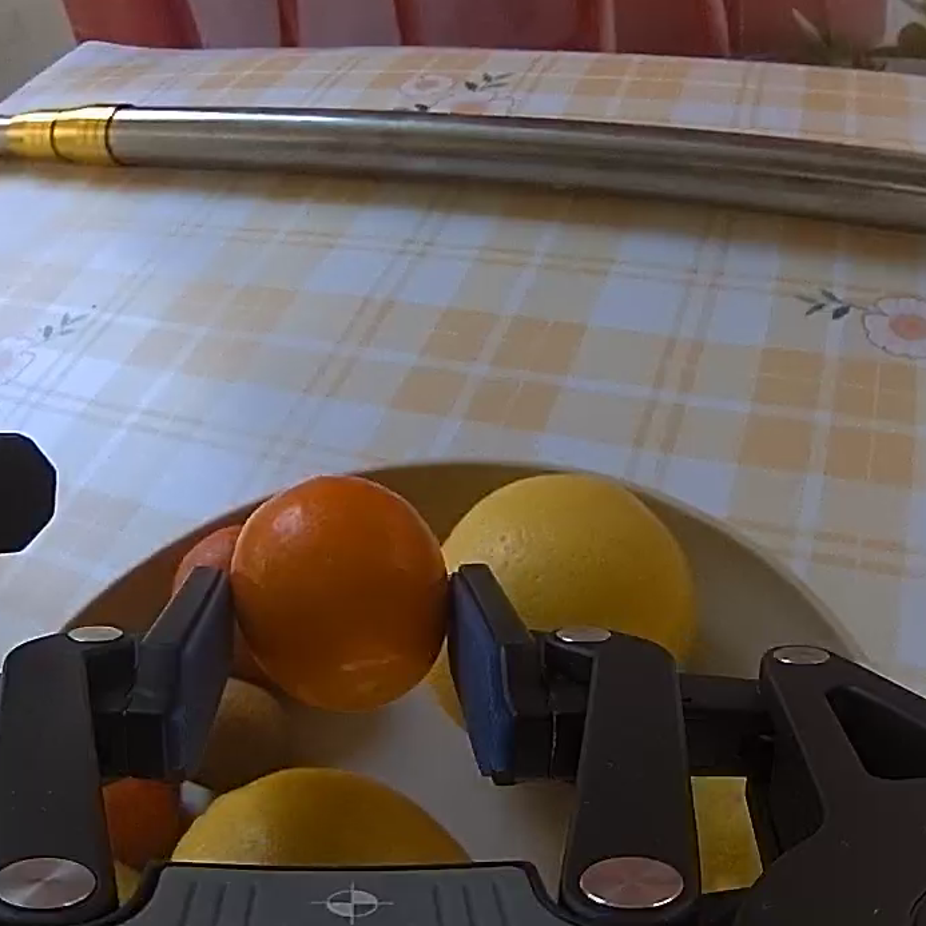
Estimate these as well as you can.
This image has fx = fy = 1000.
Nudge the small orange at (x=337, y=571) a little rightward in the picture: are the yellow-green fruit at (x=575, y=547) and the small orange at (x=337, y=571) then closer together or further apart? closer together
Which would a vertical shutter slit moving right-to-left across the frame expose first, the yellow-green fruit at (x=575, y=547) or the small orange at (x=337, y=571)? the yellow-green fruit
